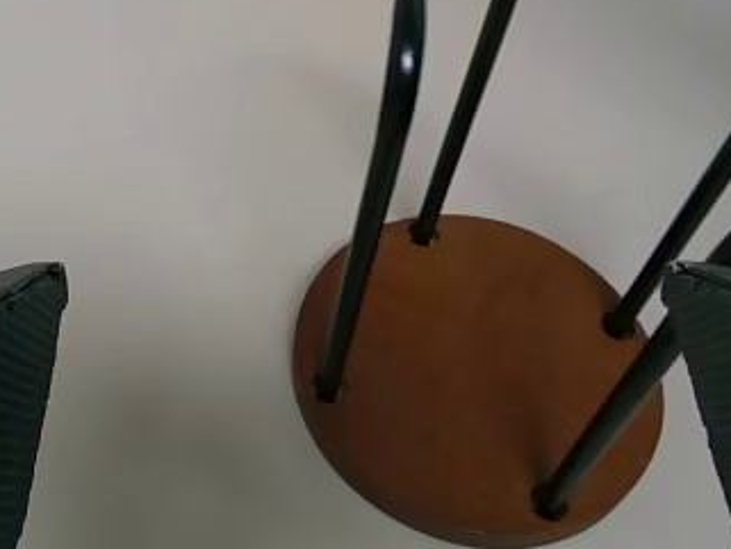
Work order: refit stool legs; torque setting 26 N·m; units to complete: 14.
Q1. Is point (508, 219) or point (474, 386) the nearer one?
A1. Point (474, 386)

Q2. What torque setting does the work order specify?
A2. 26 N·m

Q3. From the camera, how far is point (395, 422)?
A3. 23.4 cm

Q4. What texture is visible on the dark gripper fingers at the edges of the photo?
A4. Fine parallel ridges

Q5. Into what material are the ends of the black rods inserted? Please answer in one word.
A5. Wood

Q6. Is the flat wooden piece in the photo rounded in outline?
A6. Yes, it is rounded.

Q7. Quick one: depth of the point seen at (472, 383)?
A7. 24.5 cm

